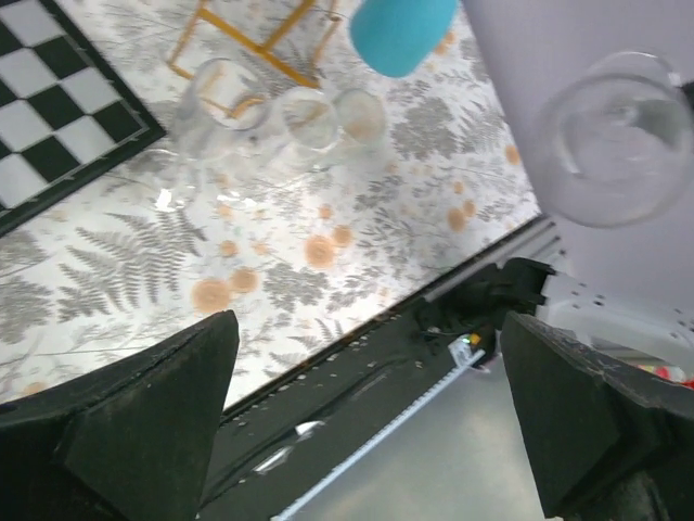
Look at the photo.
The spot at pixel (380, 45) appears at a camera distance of 43.2cm.
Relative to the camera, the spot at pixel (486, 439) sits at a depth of 69.4cm.
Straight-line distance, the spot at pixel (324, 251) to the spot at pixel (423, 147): 25.6cm.
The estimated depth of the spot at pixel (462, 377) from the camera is 69.0cm.
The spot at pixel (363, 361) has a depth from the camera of 60.2cm.
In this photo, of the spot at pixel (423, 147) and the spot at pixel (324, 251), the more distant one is the spot at pixel (423, 147).
